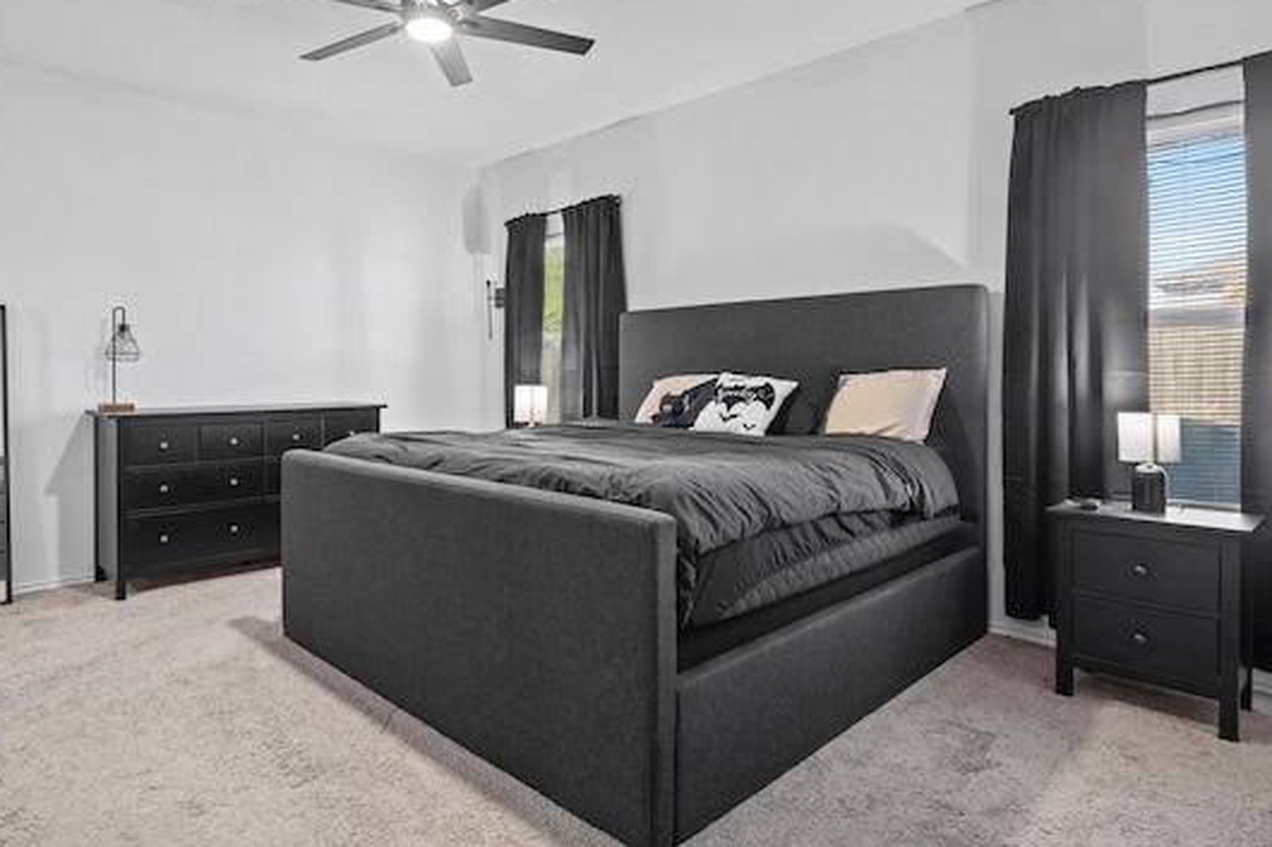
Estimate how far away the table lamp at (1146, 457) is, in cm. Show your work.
Edges: (1148, 411), (1148, 513)
Actual size ≈ 33.7 cm
Size in pixels = 513 - 411 = 102 px
Focal length ≈ 780 px
Depth = focal length × actual size / size in pixels = 780 × 33.7 / 102 = 257.7 cm
